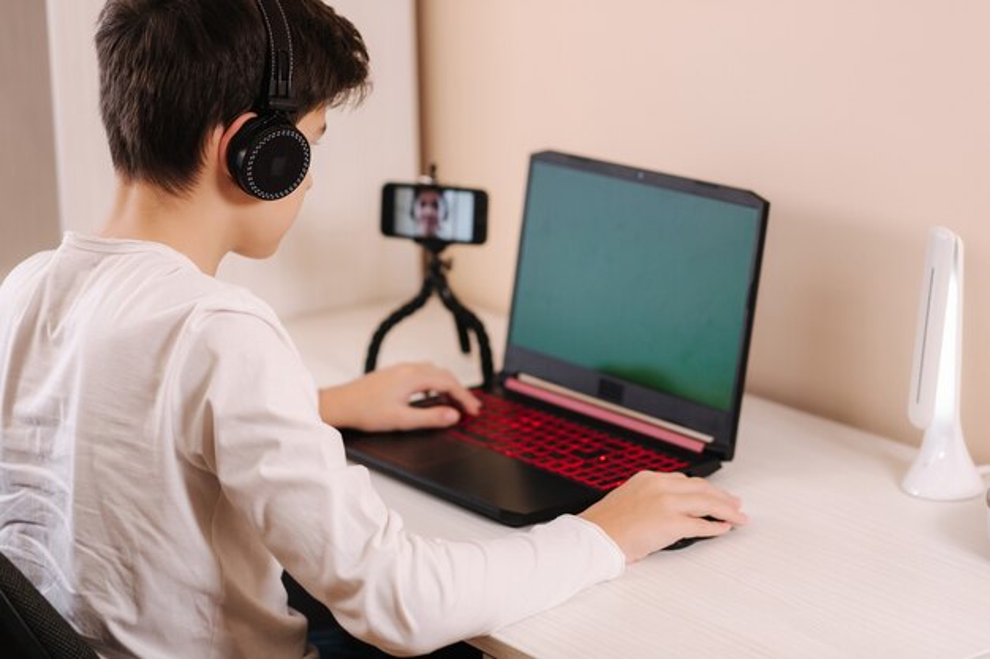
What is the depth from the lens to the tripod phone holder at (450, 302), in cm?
175.7
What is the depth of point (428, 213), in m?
1.737
